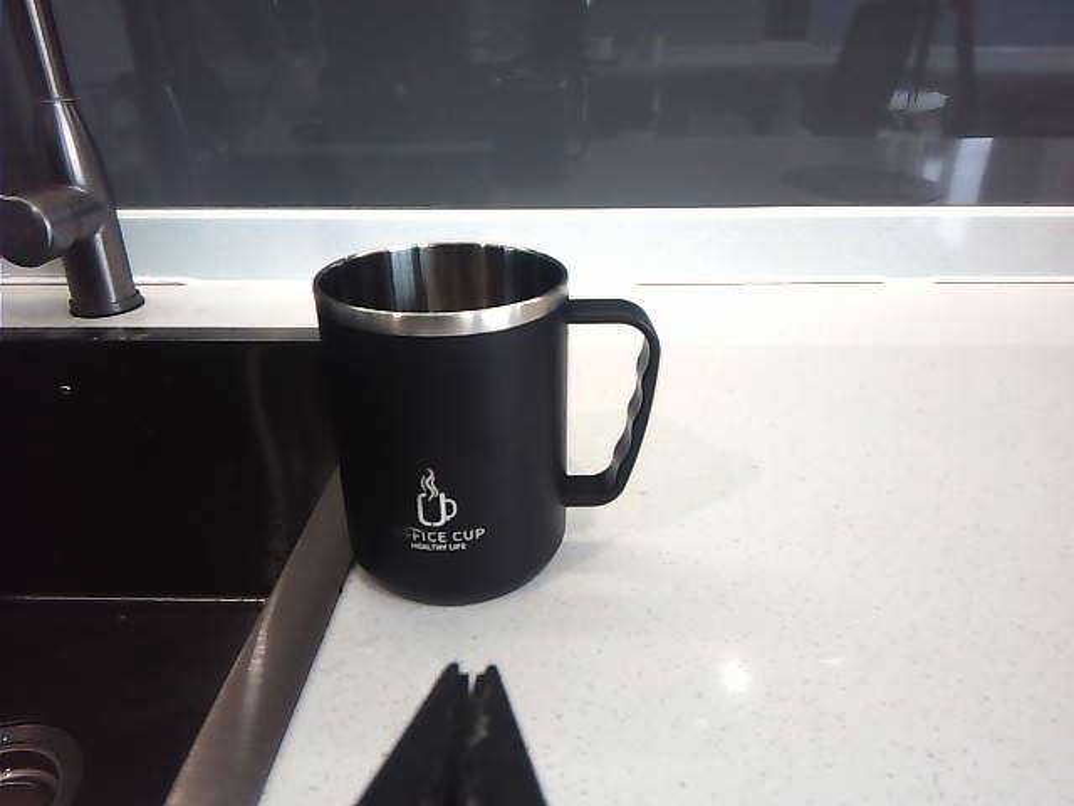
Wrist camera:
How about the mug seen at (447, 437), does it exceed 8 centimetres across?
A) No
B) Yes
B) Yes

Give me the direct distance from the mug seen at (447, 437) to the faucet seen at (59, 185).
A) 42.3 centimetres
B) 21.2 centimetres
A) 42.3 centimetres

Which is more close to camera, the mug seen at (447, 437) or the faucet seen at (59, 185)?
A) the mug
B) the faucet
A) the mug

